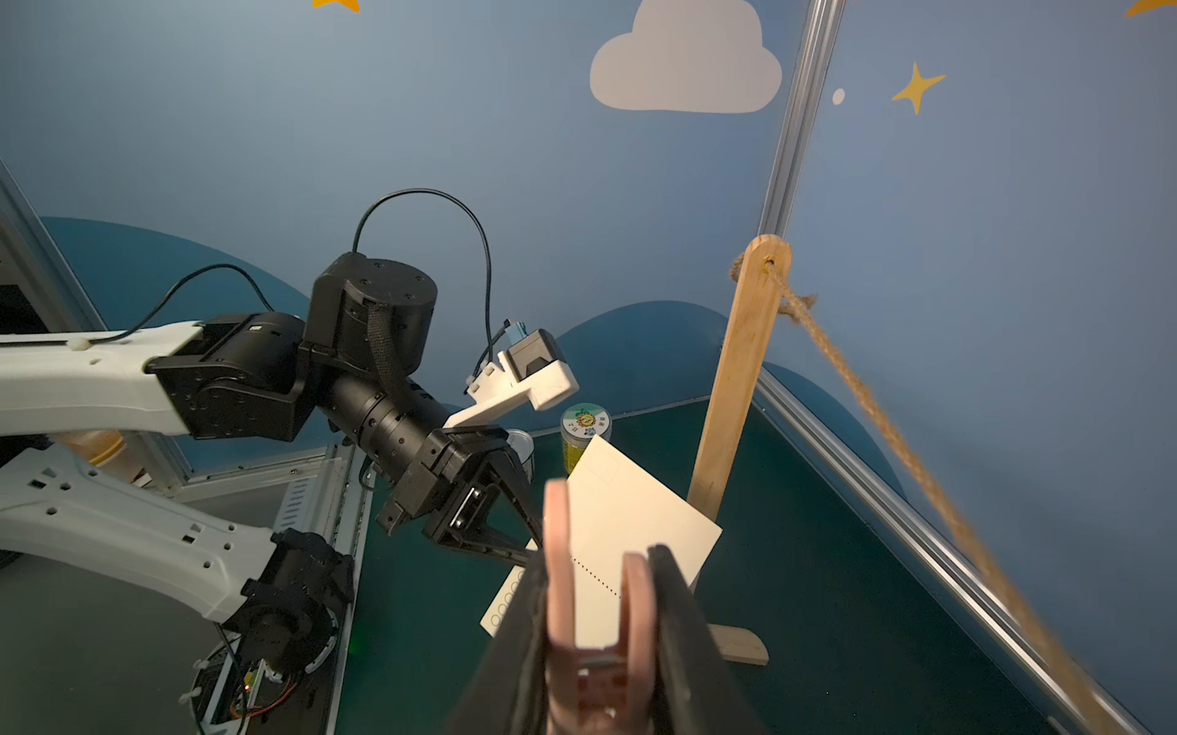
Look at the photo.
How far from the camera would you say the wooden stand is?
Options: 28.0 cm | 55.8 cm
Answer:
28.0 cm
